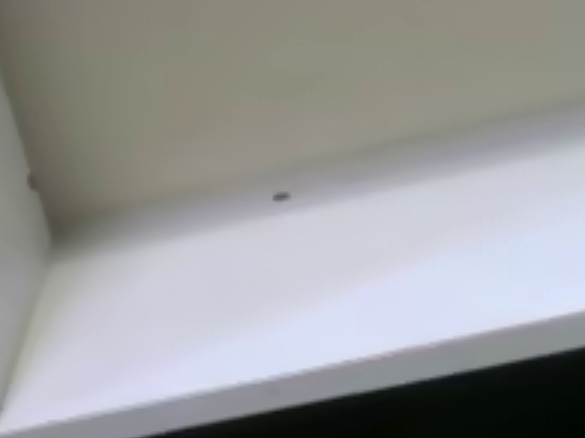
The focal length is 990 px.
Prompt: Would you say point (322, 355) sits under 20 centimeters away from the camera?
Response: no

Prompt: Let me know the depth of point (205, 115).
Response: approximately 47 centimeters

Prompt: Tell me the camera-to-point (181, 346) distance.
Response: approximately 34 centimeters

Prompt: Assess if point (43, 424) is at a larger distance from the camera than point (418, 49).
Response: no

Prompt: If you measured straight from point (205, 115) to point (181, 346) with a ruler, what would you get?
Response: approximately 16 centimeters

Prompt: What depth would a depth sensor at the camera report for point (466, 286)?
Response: approximately 35 centimeters

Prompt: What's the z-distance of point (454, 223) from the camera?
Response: approximately 40 centimeters

